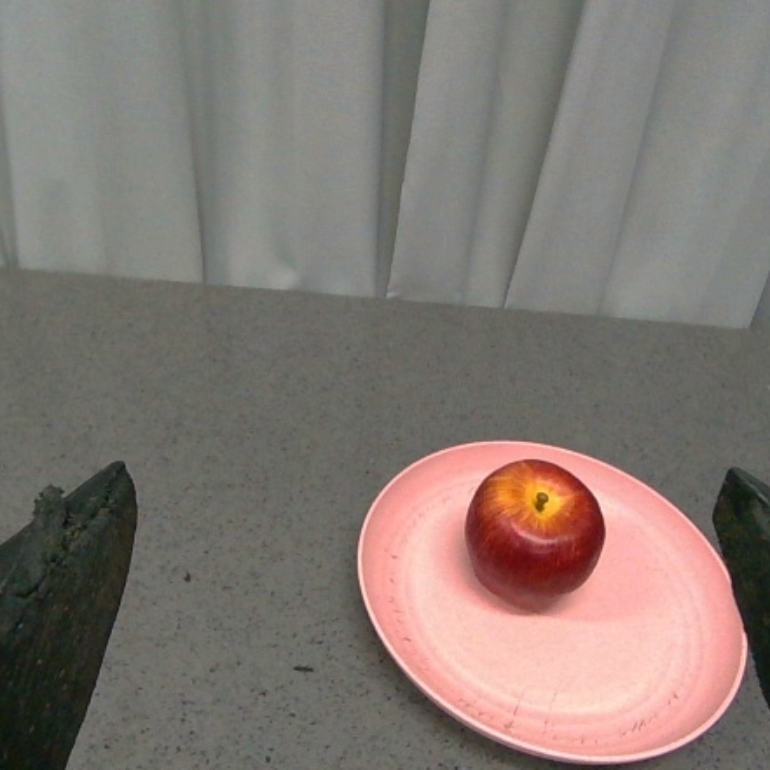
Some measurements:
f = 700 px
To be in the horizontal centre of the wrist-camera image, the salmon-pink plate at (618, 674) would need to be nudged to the left.
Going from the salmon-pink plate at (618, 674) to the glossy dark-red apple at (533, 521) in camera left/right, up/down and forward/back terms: 4.7 cm to the left, 8.4 cm up and 0.5 cm forward.
